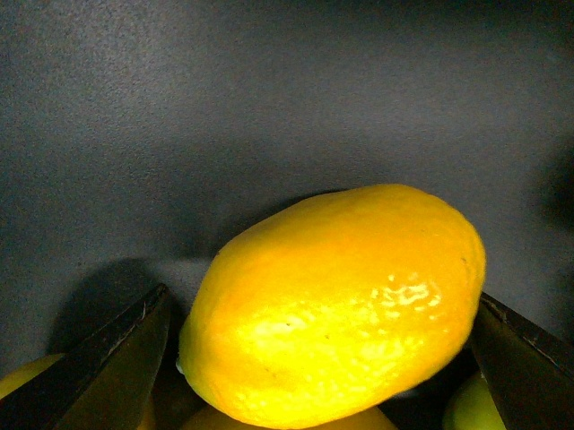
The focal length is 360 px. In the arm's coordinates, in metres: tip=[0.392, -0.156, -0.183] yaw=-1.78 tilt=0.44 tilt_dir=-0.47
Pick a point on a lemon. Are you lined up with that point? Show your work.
Lemon: at (332, 305)
Going straight down, the gripper lands at: (315, 299)
Error right in the picture ≈ -0.003 m
Error up in the picture ≈ 0.008 m
Picture right, in the arm's axes = (cos(yaw), sin(yaw)) = (cos(-1.78), sin(-1.78)) = (-0.208, -0.978)
Picture up, in the arm's axes = (-sin(yaw), cos(yaw)) = (0.978, -0.208)
Move = error right × picture right + error up × picture up = -0.003 × (-0.208, -0.978) + 0.008 × (0.978, -0.208) = (0.008, 0.001) m
Goal = tip + move = (0.392, -0.156) + (0.008, 0.001) = (0.400, -0.155) m
Distance to move = √(0.008² + 0.001²) = 0.008 m
Lined up (within 0.02 m)? 0.008 < 0.02, so yes
